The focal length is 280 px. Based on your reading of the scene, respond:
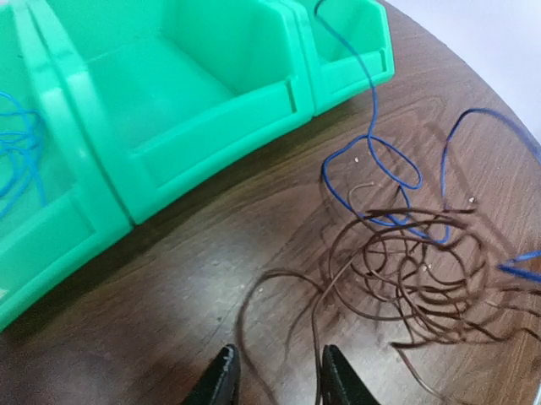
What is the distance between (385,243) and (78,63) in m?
0.186

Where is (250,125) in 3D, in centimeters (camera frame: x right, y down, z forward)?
(-1.4, -4.3, 13.8)

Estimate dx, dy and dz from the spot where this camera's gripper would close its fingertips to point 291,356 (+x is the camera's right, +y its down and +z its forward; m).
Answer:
(0.006, 0.019, 0.034)

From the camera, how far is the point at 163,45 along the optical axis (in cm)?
20.3

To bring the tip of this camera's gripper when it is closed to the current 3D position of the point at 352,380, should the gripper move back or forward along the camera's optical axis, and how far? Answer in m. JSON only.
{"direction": "back", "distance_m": 0.026}

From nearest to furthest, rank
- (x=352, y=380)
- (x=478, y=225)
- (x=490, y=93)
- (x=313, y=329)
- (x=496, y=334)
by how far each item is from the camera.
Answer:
(x=352, y=380) → (x=313, y=329) → (x=496, y=334) → (x=478, y=225) → (x=490, y=93)

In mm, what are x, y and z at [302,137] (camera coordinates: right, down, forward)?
(17, -51, 194)

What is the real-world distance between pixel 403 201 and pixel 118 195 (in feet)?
0.590

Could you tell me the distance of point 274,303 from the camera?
0.138m

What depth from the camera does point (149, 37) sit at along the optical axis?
0.664 feet

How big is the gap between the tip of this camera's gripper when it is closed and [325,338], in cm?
5.0

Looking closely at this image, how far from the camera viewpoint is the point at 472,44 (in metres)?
0.407

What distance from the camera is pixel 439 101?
28.7 cm

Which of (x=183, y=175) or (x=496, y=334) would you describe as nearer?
(x=183, y=175)

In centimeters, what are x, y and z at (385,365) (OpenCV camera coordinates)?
(6.0, 8.7, 13.5)

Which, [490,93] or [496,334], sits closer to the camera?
[496,334]

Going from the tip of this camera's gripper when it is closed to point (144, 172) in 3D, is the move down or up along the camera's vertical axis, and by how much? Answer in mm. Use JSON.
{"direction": "up", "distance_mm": 68}

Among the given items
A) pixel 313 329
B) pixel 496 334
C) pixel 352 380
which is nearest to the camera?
pixel 352 380

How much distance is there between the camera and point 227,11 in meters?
0.148

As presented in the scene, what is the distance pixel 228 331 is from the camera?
0.126m

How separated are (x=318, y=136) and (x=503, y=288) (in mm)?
203

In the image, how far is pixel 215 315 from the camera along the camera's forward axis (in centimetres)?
12.8

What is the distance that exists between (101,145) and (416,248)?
18.8 centimetres

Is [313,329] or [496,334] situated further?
[496,334]

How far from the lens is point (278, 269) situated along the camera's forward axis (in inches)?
5.79

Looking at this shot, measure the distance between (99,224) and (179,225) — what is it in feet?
0.168

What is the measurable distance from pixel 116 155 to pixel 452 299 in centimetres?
21.3
